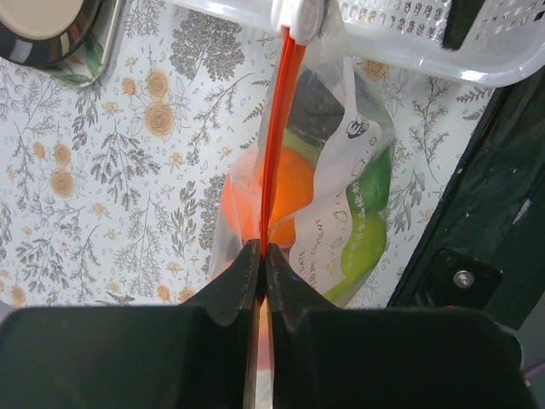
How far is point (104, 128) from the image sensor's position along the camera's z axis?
42.9 centimetres

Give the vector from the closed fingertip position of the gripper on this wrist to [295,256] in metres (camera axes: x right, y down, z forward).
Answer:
(0.016, 0.007, 0.022)

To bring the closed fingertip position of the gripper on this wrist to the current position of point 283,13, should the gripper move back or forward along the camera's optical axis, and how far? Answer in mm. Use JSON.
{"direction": "back", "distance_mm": 59}

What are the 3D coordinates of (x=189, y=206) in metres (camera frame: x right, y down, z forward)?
(-0.097, -0.001, 0.424)

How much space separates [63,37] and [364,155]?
404 millimetres

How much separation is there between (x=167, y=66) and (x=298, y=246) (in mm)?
316

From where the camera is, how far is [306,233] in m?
0.172

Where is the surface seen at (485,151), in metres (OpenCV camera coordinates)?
(0.221, -0.057, 0.332)

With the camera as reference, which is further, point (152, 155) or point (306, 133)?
point (152, 155)

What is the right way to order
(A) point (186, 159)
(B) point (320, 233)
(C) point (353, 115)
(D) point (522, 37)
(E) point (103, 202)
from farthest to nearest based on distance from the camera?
(E) point (103, 202) → (A) point (186, 159) → (D) point (522, 37) → (B) point (320, 233) → (C) point (353, 115)

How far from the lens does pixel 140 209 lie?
0.443 m

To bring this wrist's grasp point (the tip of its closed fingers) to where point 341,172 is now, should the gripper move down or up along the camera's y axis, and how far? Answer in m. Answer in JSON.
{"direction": "up", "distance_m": 0.035}

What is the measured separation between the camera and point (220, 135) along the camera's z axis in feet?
1.290

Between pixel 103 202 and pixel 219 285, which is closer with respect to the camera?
pixel 219 285

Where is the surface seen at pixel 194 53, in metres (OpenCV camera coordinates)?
(-0.081, -0.176, 0.379)

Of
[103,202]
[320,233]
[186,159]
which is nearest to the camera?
[320,233]

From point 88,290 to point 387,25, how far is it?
1.706ft

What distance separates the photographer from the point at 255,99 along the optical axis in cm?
37.4

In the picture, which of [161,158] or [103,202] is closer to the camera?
[161,158]

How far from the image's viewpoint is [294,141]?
0.154 meters

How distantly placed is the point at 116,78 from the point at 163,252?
0.228 meters

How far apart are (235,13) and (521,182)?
314 mm

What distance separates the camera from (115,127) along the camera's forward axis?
1.395 feet

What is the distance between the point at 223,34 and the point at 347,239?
284 millimetres

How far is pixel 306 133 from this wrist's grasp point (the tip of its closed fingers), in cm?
5.6

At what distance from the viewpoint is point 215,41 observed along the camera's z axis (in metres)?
0.371

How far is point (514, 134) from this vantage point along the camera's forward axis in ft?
1.057
